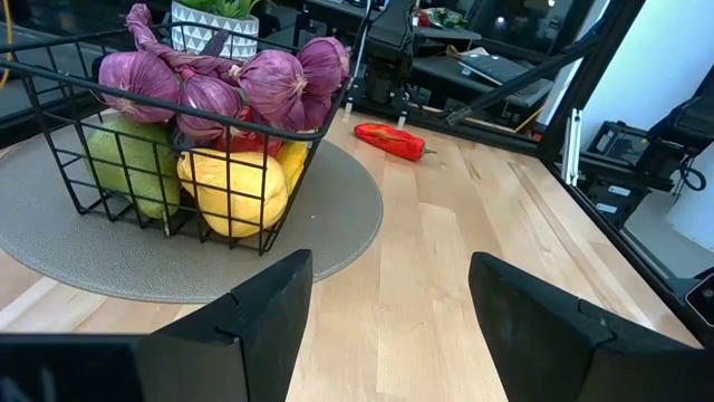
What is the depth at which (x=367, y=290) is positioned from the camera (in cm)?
32.1

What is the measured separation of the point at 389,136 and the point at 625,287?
374 millimetres

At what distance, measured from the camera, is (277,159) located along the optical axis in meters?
0.327

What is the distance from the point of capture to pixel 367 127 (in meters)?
0.609

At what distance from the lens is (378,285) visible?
1.085 feet

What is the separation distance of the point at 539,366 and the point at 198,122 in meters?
0.258

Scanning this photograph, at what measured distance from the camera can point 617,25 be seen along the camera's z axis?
61.2 cm

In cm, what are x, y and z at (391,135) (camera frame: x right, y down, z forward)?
(5.0, -11.1, 58.7)

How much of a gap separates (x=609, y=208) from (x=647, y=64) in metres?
3.024

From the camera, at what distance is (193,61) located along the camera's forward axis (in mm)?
266

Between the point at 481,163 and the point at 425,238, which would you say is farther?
the point at 481,163

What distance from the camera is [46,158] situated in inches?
14.57

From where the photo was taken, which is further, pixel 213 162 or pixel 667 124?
pixel 667 124

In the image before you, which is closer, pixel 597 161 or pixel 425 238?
pixel 425 238

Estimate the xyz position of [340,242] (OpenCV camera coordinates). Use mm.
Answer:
(-20, 39, 369)

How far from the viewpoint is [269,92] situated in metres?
0.275

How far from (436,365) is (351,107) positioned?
0.564 meters

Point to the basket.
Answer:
[166,123]
